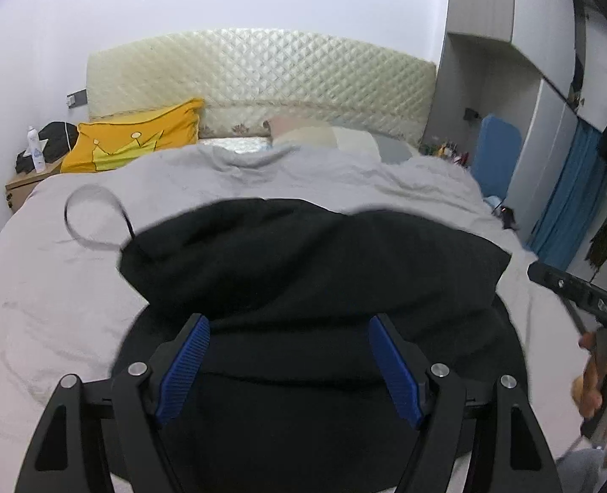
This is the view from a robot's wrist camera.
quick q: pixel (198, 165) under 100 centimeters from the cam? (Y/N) Y
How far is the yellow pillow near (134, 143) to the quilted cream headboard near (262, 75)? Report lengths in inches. About 23.9 inches apart.
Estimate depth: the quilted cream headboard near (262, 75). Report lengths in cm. The depth is 95.4 centimeters.
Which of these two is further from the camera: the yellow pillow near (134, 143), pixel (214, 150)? Probably the yellow pillow near (134, 143).
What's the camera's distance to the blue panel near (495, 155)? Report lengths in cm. 93.8 centimeters, roughly.
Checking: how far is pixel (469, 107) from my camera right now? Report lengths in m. Depth: 1.203 meters.
